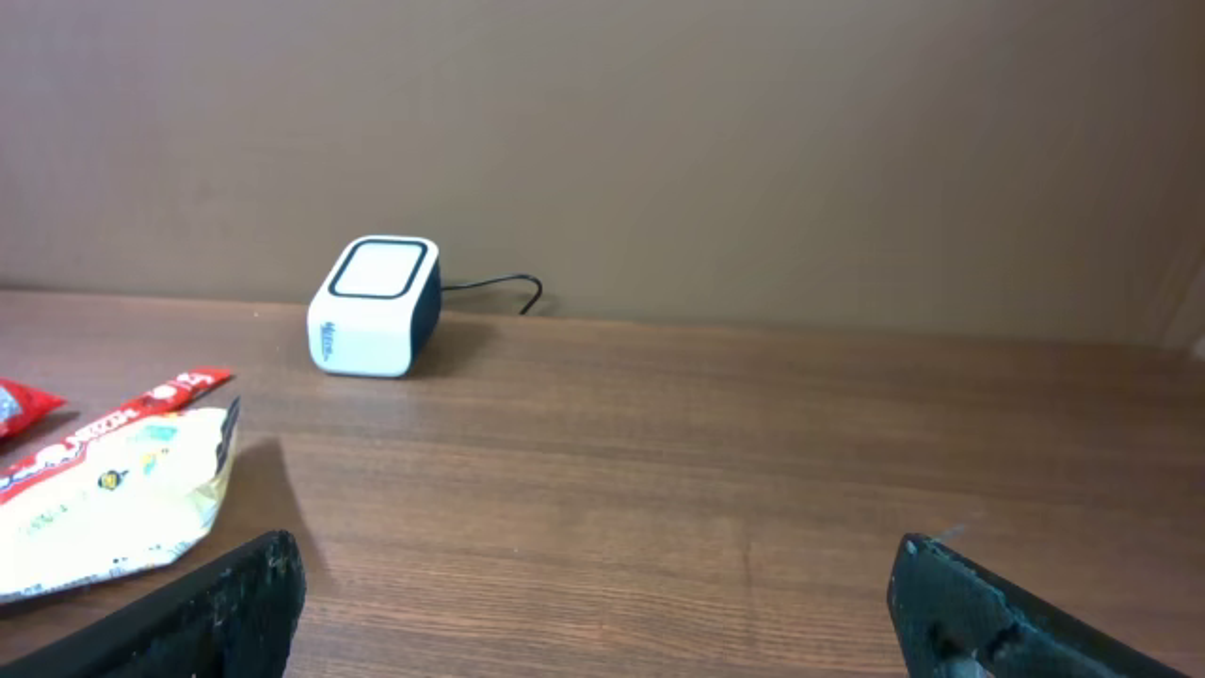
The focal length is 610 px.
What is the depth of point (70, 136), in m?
0.606
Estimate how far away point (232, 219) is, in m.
0.633
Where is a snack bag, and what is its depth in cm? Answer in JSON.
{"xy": [106, 520], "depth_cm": 30.8}
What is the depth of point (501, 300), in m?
0.648
